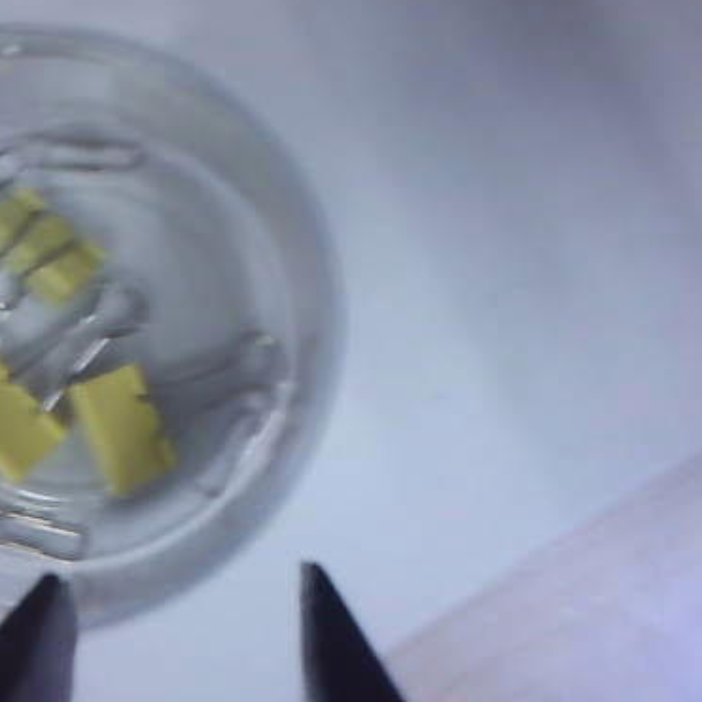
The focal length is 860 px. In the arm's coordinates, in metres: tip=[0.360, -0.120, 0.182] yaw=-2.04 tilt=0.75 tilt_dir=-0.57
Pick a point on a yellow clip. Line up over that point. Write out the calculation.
Yellow clip: at (118, 419)
Going straight down, the gripper lands at: (181, 524)
Gap right in the picture ≈ -0.015 m
Gap up in the picture ≈ 0.023 m
Picture right, in the arm's axes = (cos(yaw), sin(yaw)) = (cos(-2.04), sin(-2.04)) = (-0.452, -0.892)
Picture up, in the arm's axes = (-sin(yaw), cos(yaw)) = (0.892, -0.452)
Move = gap right × picture right + gap up × picture up = -0.015 × (-0.452, -0.892) + 0.023 × (0.892, -0.452) = (0.027, 0.003) m
Goal = tip + move = (0.360, -0.120) + (0.027, 0.003) = (0.387, -0.117) m
Distance to move = √(0.027² + 0.003²) = 0.027 m
Lined up already (within 0.02 m)? 0.027 ≥ 0.02, so no
